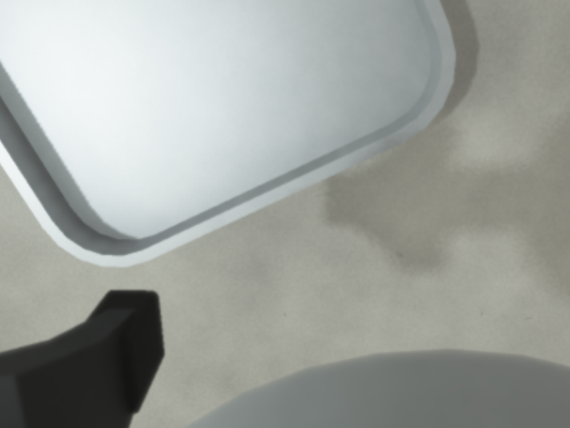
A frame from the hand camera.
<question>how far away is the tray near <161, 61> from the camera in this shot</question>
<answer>It's 6.1 in away.</answer>
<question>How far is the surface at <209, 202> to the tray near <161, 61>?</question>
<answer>About 1.7 in.</answer>
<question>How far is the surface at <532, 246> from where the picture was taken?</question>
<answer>Roughly 6.7 in from the viewpoint.</answer>
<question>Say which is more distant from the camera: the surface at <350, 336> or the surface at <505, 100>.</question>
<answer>the surface at <350, 336></answer>
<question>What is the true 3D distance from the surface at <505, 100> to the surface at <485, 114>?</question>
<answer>Somewhere around 0.3 in.</answer>
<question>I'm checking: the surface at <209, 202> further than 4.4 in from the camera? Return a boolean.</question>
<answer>true</answer>
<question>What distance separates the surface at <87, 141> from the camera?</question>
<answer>It's about 6.4 in away.</answer>
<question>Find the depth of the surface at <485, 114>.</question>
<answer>I'd estimate 6.3 in.</answer>
